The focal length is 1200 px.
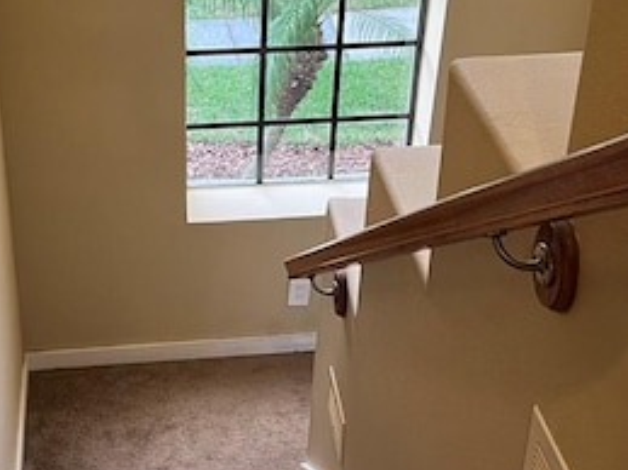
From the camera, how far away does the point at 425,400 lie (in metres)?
2.32

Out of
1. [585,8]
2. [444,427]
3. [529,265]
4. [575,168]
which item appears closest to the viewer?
[575,168]

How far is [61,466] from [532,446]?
10.5 feet

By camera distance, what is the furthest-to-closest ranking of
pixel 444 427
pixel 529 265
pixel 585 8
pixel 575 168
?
pixel 585 8, pixel 444 427, pixel 529 265, pixel 575 168

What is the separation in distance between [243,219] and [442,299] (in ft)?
8.82

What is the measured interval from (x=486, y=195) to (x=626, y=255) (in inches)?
7.9

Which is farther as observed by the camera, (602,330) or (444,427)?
(444,427)

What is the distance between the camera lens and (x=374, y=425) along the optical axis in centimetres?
281

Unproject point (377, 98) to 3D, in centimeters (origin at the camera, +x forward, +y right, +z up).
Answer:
(481, 25, 55)

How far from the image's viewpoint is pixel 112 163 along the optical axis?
4.48 metres

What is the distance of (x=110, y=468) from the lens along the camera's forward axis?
464 cm

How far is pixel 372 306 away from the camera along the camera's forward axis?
107 inches

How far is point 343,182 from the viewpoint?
16.3 feet

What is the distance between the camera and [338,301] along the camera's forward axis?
3116mm

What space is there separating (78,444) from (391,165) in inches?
102

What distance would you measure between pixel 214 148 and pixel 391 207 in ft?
7.93

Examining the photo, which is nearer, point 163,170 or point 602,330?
point 602,330

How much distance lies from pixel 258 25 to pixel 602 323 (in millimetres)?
3207

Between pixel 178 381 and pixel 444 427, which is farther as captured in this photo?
pixel 178 381

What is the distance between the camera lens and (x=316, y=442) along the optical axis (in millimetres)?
3741

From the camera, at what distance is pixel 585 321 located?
4.95 feet

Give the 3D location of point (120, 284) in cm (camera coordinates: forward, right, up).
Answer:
(485, -78, -20)

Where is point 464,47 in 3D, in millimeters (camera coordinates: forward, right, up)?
(4452, 555, 697)
